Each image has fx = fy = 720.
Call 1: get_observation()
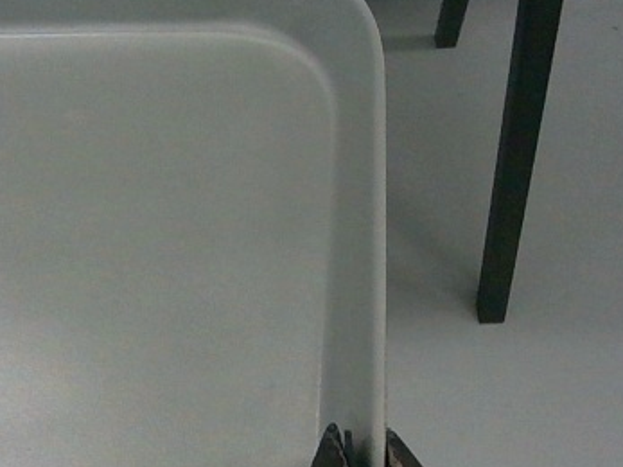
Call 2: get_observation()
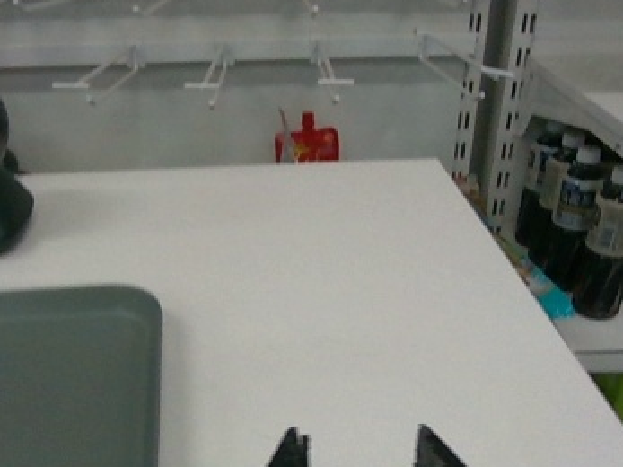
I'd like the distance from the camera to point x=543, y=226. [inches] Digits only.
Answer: 43.5
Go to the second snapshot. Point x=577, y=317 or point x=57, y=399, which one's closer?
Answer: point x=57, y=399
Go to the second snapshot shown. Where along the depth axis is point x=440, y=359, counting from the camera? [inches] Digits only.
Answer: 16.5
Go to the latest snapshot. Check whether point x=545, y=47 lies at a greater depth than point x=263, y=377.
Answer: yes
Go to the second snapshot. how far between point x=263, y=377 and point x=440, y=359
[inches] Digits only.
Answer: 4.1
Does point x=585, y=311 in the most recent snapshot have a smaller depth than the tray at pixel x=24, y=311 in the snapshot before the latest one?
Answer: no
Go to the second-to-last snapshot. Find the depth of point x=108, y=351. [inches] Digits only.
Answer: 4.5
